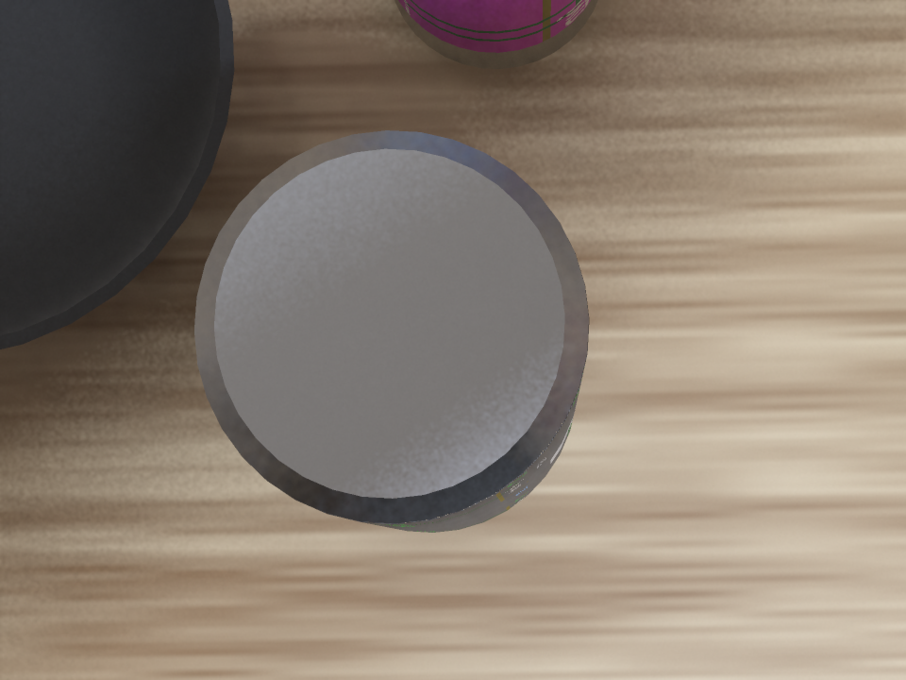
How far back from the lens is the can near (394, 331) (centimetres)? 32.0 centimeters.
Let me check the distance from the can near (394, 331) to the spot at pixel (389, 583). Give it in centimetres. Close to 13.0 centimeters.
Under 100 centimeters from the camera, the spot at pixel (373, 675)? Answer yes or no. yes
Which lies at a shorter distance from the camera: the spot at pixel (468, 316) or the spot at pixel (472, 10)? It's the spot at pixel (468, 316).
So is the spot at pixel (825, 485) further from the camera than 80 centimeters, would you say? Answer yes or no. no
